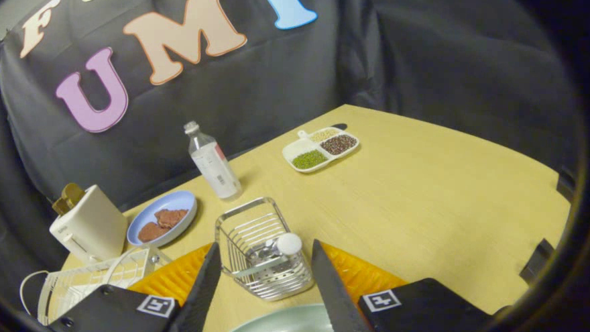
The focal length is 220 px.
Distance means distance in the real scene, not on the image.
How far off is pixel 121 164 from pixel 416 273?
0.923 metres

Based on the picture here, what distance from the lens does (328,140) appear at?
0.517 metres

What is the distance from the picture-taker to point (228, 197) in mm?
441

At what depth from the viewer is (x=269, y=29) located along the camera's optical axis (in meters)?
0.608

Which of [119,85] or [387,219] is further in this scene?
[119,85]

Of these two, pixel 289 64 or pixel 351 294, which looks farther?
pixel 289 64

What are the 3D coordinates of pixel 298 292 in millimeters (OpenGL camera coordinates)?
(9, -165, -213)

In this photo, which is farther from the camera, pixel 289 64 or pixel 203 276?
pixel 289 64

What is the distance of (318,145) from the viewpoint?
1.685 feet

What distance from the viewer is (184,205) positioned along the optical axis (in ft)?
1.517

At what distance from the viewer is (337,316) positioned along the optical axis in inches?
3.18

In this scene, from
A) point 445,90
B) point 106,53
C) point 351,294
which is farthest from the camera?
point 445,90

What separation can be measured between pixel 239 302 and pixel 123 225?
0.448 meters

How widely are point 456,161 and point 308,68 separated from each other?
58.6cm

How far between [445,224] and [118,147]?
94.3 cm

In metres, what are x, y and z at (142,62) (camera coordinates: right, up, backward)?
(-0.497, 0.401, -0.523)

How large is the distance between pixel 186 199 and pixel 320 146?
351 millimetres

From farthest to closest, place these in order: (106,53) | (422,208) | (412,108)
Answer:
(412,108) > (106,53) > (422,208)

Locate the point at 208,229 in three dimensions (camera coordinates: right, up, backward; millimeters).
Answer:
(-159, -139, -375)

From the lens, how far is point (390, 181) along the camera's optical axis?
1.157 feet

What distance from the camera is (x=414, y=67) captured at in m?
0.695

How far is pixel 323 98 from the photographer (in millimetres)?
752

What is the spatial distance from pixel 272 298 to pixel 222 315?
8.0cm
